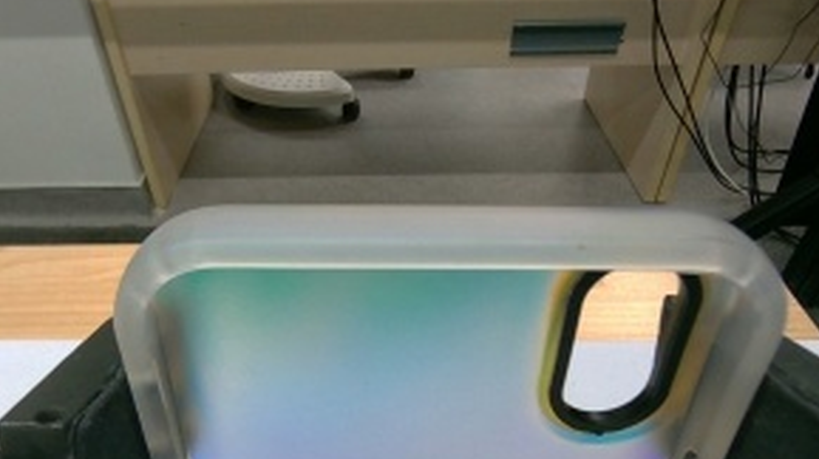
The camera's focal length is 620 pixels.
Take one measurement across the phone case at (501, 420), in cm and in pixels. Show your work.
Physical size: about 7.0 cm
Edge pixels: (143, 420), (741, 420)
Size in the image = 741 - 143 = 598 px
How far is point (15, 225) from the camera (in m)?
1.450
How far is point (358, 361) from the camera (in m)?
0.071
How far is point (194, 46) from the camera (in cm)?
124.0
